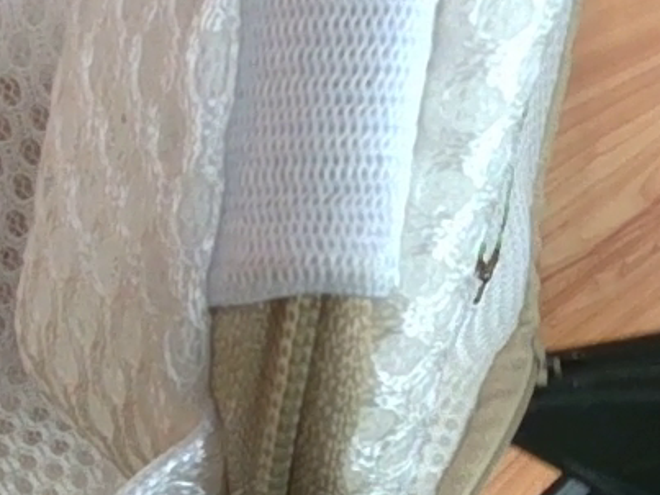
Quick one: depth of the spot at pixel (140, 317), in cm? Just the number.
9.8
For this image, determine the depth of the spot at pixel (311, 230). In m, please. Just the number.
0.087
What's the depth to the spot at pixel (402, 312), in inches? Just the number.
3.5
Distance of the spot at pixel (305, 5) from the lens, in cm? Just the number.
8.7
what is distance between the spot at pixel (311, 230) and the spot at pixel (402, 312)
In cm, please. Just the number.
1.0
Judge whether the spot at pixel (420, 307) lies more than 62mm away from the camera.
yes
